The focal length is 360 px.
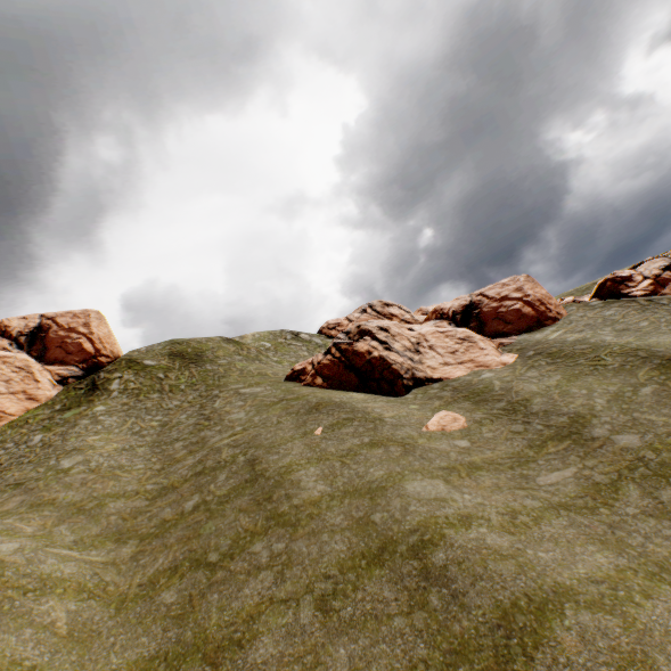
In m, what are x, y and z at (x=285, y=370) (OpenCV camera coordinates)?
(-5.41, 3.97, 39.74)

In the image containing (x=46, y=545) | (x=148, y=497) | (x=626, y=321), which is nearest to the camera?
(x=46, y=545)

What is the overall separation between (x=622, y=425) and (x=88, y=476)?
1069 inches

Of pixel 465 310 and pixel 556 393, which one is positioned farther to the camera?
pixel 465 310

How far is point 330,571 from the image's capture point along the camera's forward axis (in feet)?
36.3

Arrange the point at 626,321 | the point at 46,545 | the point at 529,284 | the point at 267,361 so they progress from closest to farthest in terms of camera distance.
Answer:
the point at 46,545 < the point at 626,321 < the point at 529,284 < the point at 267,361

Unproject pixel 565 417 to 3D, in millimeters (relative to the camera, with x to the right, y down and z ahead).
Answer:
(11024, 3971, 17095)

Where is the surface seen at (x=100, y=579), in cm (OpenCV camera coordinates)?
(-845, 883, 1308)

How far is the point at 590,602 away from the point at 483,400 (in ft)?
44.1

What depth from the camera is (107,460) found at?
22.6 meters

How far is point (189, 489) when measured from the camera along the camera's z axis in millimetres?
18096

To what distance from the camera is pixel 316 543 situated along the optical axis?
1217 cm

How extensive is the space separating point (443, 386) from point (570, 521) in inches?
549

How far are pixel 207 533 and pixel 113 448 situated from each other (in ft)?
46.7

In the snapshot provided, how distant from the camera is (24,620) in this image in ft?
35.5

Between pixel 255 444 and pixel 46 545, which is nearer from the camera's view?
pixel 46 545

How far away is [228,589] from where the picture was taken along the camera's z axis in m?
11.5

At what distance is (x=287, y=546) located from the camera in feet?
40.7

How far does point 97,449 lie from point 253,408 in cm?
1037

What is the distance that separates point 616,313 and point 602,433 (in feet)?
53.1

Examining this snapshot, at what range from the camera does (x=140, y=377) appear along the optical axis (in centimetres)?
3622

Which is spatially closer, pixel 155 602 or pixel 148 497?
pixel 155 602

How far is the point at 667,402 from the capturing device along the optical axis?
15716 mm
